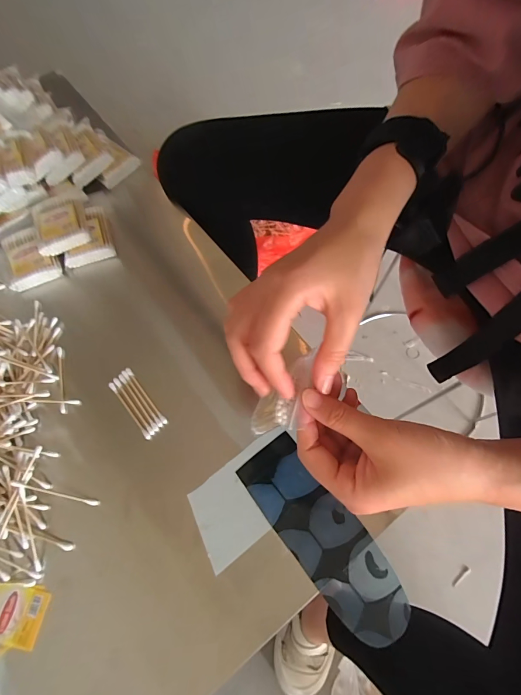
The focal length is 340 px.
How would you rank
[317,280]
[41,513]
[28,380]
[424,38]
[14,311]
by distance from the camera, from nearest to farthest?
1. [317,280]
2. [424,38]
3. [41,513]
4. [28,380]
5. [14,311]

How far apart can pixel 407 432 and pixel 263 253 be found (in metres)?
0.55

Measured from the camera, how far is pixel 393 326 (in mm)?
863

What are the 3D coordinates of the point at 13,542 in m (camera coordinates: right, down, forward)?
(-0.214, 0.169, 0.287)

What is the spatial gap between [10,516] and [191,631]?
181 millimetres

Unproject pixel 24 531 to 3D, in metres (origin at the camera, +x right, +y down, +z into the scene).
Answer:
(-0.205, 0.160, 0.290)

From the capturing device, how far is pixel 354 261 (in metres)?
0.21

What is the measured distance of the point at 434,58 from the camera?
243 mm

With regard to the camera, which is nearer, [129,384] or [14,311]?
[129,384]

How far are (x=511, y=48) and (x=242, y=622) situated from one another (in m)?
0.45

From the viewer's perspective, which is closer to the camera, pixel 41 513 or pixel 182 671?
pixel 182 671

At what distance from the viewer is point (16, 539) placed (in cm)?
28.7

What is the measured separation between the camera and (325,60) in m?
1.21

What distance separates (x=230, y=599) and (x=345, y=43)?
1.62 metres

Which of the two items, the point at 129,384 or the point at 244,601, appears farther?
the point at 129,384

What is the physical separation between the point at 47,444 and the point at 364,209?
357mm

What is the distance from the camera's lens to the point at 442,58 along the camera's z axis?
24.1cm

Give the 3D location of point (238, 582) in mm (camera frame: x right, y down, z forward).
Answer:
(-18, 194, 276)

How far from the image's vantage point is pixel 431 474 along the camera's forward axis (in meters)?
0.20

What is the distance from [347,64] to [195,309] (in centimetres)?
121.7

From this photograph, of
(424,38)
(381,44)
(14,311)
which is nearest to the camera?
(424,38)

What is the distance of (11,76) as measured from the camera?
443 millimetres

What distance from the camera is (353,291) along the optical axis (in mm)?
219
